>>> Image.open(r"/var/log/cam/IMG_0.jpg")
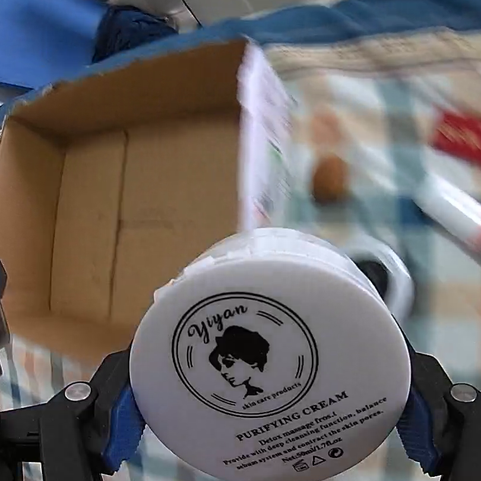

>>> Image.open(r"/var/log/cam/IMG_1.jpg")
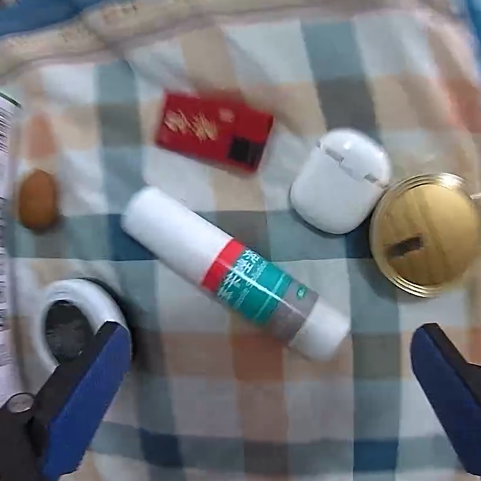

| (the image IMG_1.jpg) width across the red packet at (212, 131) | 38 millimeters |
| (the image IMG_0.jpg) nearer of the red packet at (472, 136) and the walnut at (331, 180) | The red packet |
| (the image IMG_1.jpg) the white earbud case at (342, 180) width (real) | 41 millimeters |
